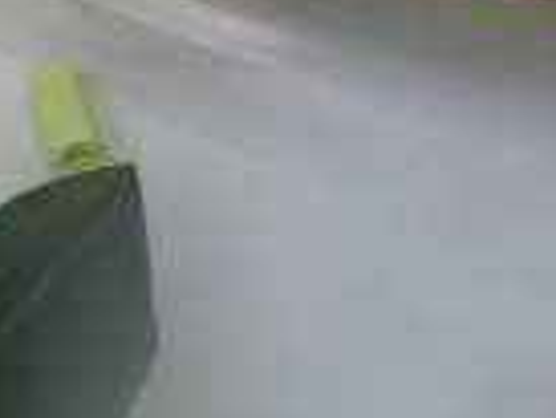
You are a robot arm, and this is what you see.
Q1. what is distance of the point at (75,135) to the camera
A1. 260 millimetres

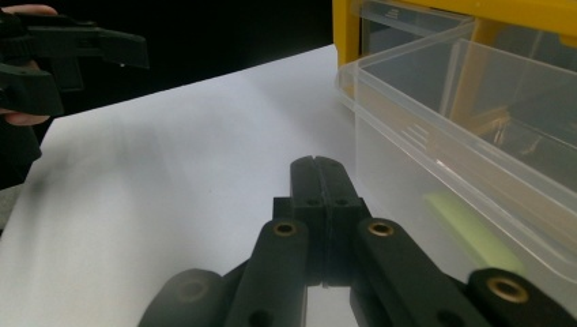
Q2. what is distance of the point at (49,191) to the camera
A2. 260 millimetres

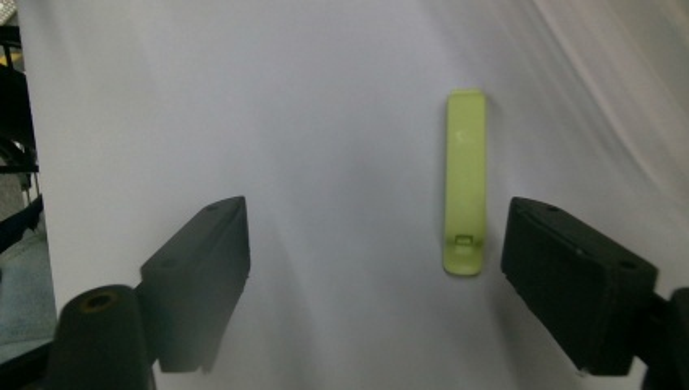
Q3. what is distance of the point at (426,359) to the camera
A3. 124 millimetres

